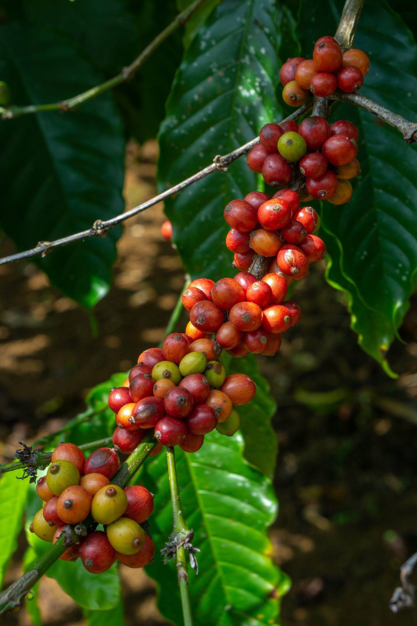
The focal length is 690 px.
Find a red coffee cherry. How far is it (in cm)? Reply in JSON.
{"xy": [97, 552], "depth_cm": 23.4}
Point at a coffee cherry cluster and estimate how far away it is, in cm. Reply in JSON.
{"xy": [179, 394], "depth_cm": 24.4}
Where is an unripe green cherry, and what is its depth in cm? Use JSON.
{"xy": [125, 536], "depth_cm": 23.1}
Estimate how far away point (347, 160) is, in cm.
28.9
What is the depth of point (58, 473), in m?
0.238
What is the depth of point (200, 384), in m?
0.251
